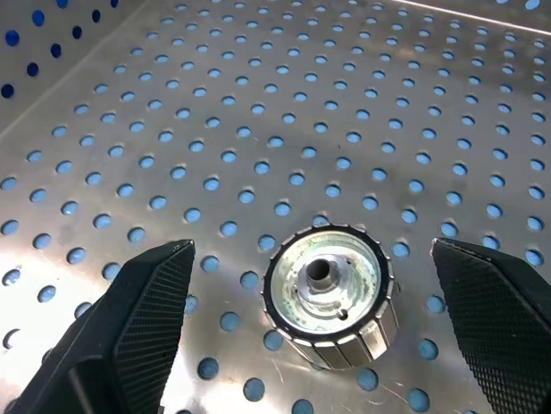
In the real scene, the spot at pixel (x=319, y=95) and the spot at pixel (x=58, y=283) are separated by 0.145 metres, point to point.
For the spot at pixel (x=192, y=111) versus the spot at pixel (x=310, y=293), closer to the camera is the spot at pixel (x=310, y=293).
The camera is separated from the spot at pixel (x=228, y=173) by 0.159 metres.
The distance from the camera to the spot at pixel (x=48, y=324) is 0.124 metres.
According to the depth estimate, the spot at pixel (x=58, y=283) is 0.132 metres from the camera.
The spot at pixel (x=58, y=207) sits 0.150 metres from the camera.
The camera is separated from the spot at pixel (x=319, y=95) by 0.182 metres.
